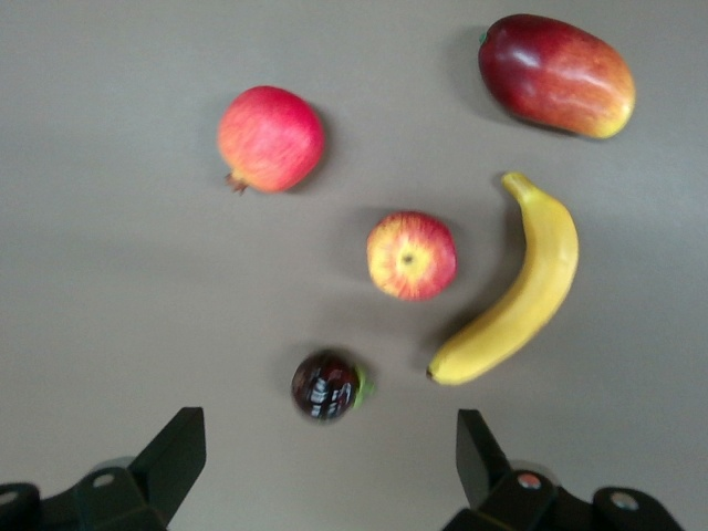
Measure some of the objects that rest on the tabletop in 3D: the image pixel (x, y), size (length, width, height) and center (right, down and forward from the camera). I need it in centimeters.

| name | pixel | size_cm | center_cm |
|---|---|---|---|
| red yellow apple | [543, 70] | [11.7, 6.3, 5.7] | [14.7, -13.7, 31.9] |
| yellow banana | [543, 282] | [18.4, 7.5, 3.9] | [13.0, 2.2, 36.3] |

